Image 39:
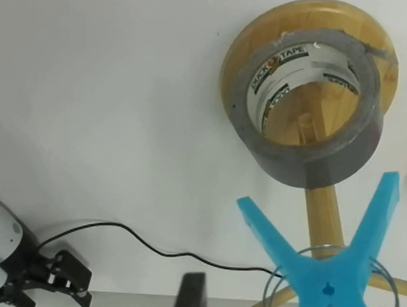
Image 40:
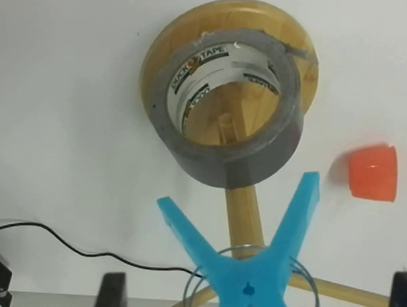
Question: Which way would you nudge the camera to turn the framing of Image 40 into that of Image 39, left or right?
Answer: left

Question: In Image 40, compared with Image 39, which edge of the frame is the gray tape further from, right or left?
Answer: right

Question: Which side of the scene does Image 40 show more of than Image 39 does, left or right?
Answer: right

